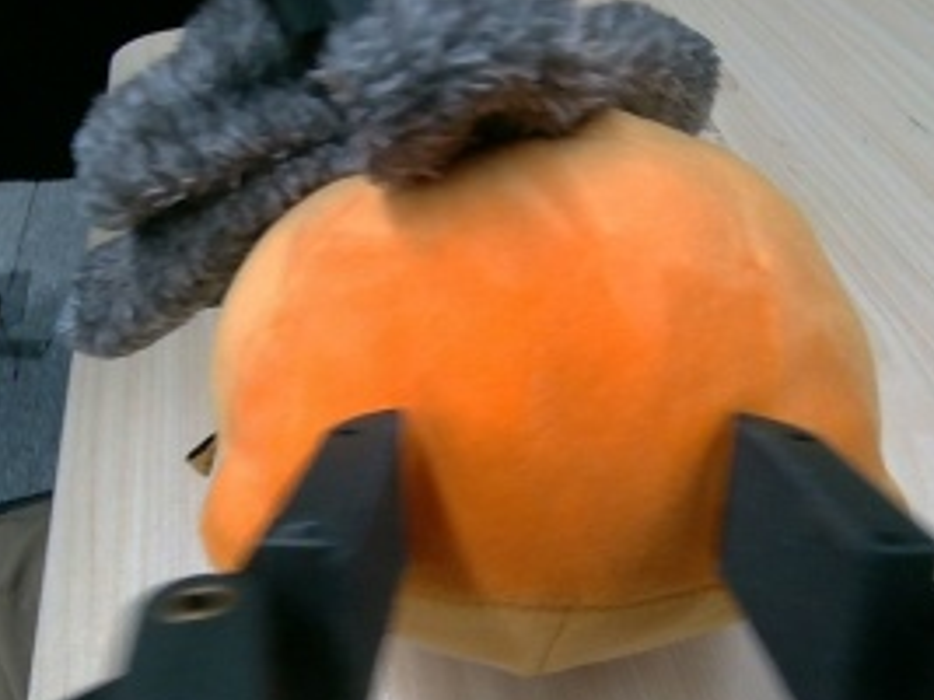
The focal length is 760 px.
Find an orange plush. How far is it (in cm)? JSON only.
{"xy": [578, 299], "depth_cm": 9.3}
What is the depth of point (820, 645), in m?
0.07
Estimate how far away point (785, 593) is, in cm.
8.1
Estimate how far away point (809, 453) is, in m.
0.09
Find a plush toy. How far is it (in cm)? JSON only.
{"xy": [533, 274], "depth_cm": 9.4}
